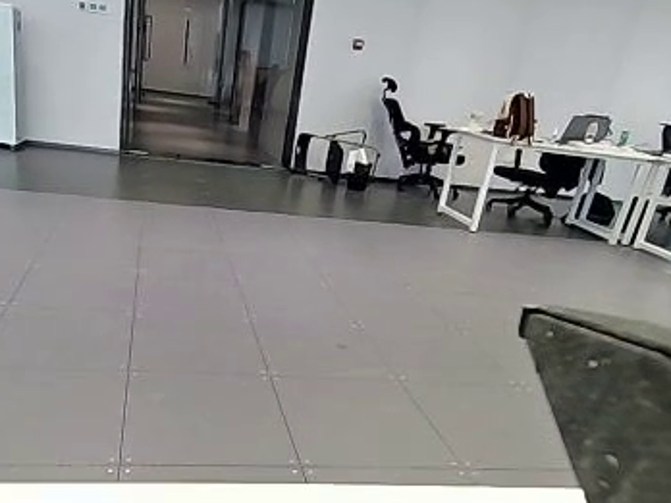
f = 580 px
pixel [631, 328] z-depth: 7.9 cm
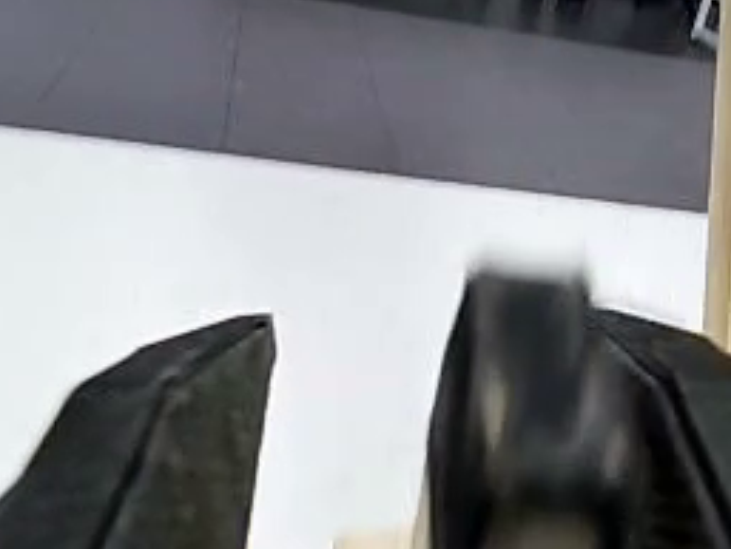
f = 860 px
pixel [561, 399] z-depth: 6.8 cm
